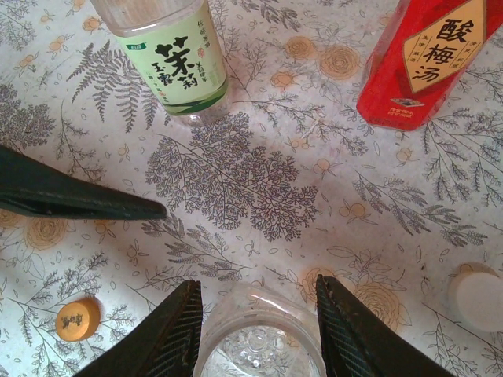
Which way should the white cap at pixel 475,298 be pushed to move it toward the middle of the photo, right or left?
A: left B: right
A
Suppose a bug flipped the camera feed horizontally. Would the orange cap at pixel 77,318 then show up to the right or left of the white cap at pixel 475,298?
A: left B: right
B
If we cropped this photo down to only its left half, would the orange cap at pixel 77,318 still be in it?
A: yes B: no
A
